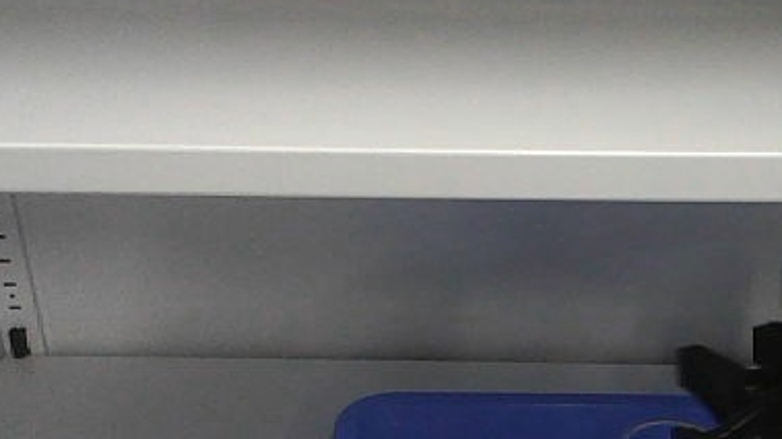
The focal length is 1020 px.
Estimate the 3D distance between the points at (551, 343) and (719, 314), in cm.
13.4
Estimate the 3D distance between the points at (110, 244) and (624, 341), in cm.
41.0
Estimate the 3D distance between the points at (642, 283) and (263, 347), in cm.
30.9
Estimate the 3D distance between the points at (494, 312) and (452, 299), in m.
0.034
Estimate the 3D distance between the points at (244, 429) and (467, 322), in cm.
19.5
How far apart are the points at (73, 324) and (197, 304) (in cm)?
10.8
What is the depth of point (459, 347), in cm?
82.3
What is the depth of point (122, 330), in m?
0.822
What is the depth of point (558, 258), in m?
0.788
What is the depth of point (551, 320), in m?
0.811
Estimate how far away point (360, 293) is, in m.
0.802
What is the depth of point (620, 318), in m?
0.808
